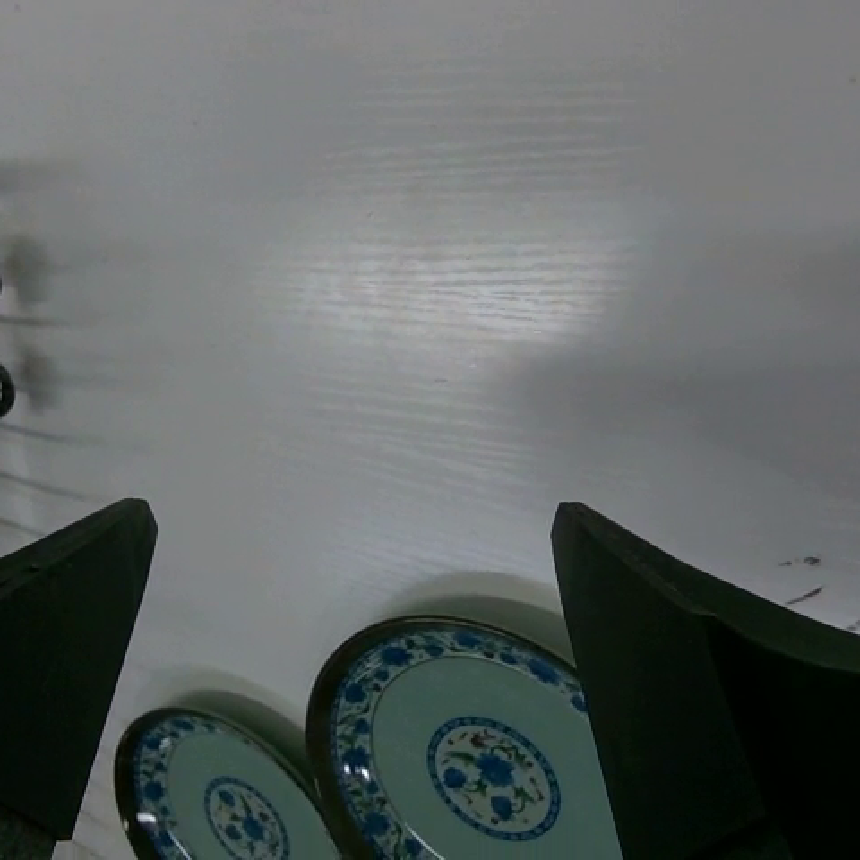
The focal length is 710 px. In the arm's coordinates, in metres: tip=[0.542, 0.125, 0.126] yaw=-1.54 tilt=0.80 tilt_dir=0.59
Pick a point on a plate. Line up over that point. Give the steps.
Plate: pixel (452, 744)
Going straight down, the gripper lands at: (510, 423)
Offset right in the image ≈ -0.018 m
Offset up in the image ≈ -0.132 m
Image right, in the arm's axes = (cos(yaw), sin(yaw)) = (cos(-1.54), sin(-1.54)) = (0.031, -1.000)
Image up, in the arm's axes = (-sin(yaw), cos(yaw)) = (1.000, 0.031)
Move = offset right · image right + offset up · image up = -0.018 · (0.031, -1.000) + (-0.132) · (1.000, 0.031) = (-0.133, 0.014) m
New position = tip + move = (0.542, 0.125) + (-0.133, 0.014) = (0.409, 0.139) m
Length of the move = √((-0.133)² + 0.014²) = 0.134 m
Lined up before moving (within 0.02 m)? 0.134 ≥ 0.02, so no
